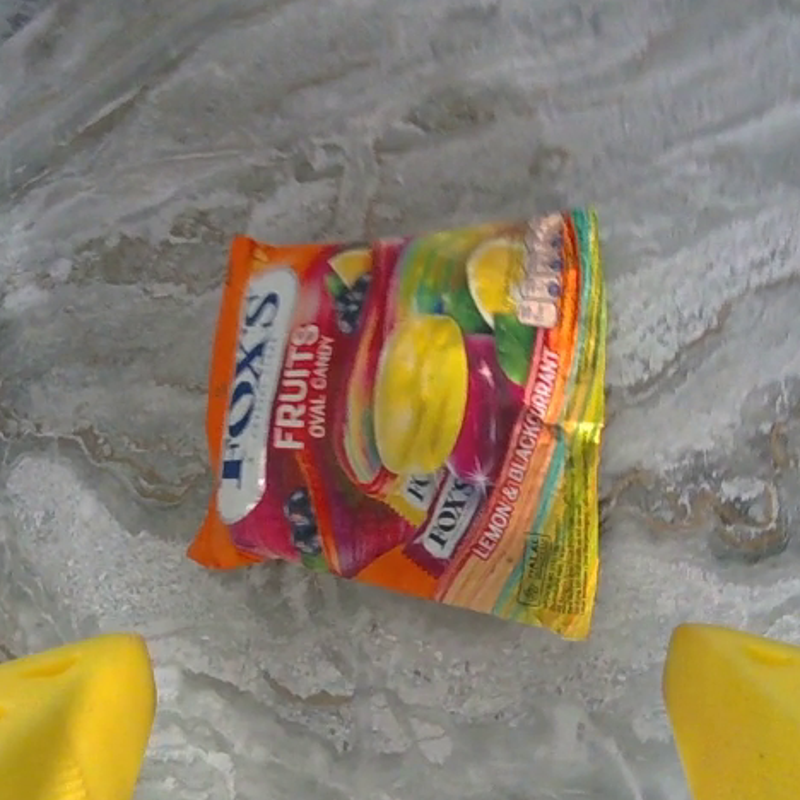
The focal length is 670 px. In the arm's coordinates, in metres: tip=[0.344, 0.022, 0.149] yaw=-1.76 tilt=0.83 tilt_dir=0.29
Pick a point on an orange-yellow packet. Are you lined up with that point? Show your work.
Orange-yellow packet: at (405, 417)
Where the gripper would land if lowered vertically: (585, 625)
Offset right in the picture: about -0.049 m
Offset up in the picture: about 0.065 m
Picture right, in the arm's axes = (cos(yaw), sin(yaw)) = (cos(-1.76), sin(-1.76)) = (-0.188, -0.982)
Picture up, in the arm's axes = (-sin(yaw), cos(yaw)) = (0.982, -0.188)
Move = offset right * picture right + offset up * picture up = -0.049 * (-0.188, -0.982) + 0.065 * (0.982, -0.188) = (0.073, 0.036) m
Target = tip + move = (0.344, 0.022) + (0.073, 0.036) = (0.417, 0.058) m
Length of the move = sqrt(0.073^2 + 0.036^2) = 0.081 m
Lined up (within 0.02 m)? 0.081 >= 0.02, so no
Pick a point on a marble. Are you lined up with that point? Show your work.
Marble: at (48, 216)
Where the gripper would land if lowered vertically: (585, 625)
Offset right in the picture: about -0.283 m
Offset up in the picture: about 0.220 m
Picture right, in the arm's axes = (cos(yaw), sin(yaw)) = (cos(-1.76), sin(-1.76)) = (-0.188, -0.982)
Picture up, in the arm's axes = (-sin(yaw), cos(yaw)) = (0.982, -0.188)
Move = offset right * picture right + offset up * picture up = -0.283 * (-0.188, -0.982) + 0.220 * (0.982, -0.188) = (0.269, 0.237) m
Target = tip + move = (0.344, 0.022) + (0.269, 0.237) = (0.613, 0.259) m
Length of the move = sqrt(0.269^2 + 0.237^2) = 0.359 m
Lined up (within 0.02 m)? 0.359 >= 0.02, so no
